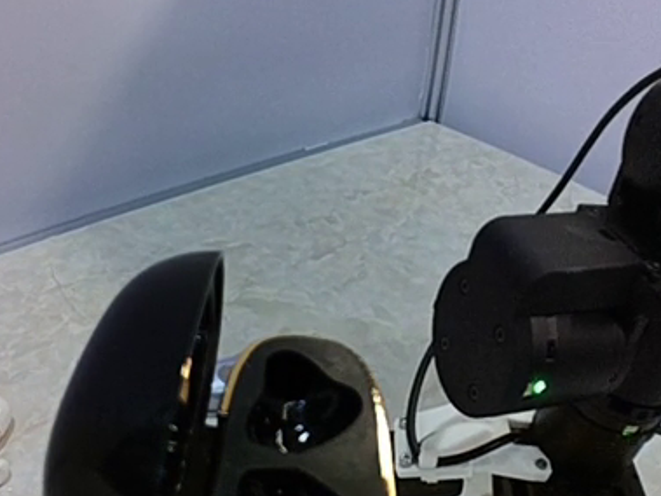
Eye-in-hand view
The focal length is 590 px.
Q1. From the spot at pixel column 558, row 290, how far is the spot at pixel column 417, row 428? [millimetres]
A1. approx. 128 millimetres

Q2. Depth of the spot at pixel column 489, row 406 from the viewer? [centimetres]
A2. approx. 19.4 centimetres

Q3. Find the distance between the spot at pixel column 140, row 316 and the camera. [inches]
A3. approx. 2.9 inches

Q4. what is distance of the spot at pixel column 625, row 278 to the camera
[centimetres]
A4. approx. 18.8 centimetres

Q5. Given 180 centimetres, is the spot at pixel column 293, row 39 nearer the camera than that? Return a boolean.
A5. true

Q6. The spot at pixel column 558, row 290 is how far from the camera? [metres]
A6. approx. 0.181 metres

